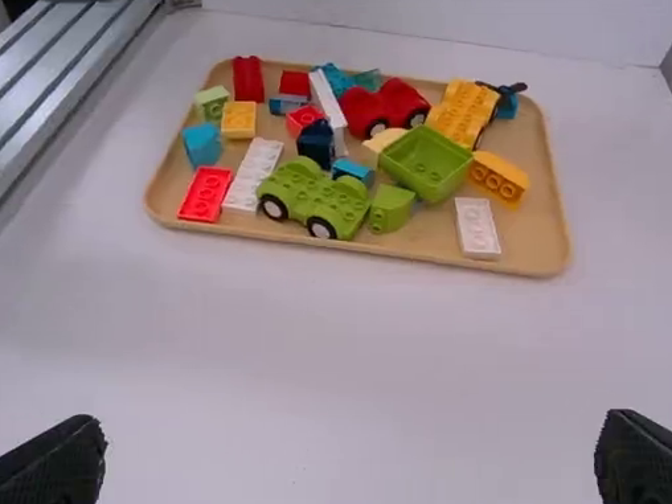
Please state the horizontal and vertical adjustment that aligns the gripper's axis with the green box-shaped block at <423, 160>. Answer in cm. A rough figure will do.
7 cm to the right, then 6 cm down
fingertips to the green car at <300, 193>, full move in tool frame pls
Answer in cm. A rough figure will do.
5 cm to the left, then 8 cm down, then 36 cm forward
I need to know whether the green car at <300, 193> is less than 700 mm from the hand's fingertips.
yep
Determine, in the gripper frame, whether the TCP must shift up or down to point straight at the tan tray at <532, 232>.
down
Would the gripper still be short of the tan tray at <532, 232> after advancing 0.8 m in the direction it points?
nope
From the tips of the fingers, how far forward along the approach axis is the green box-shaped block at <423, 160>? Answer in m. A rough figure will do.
approximately 0.41 m
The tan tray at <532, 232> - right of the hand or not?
yep
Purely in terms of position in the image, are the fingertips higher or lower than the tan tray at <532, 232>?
lower
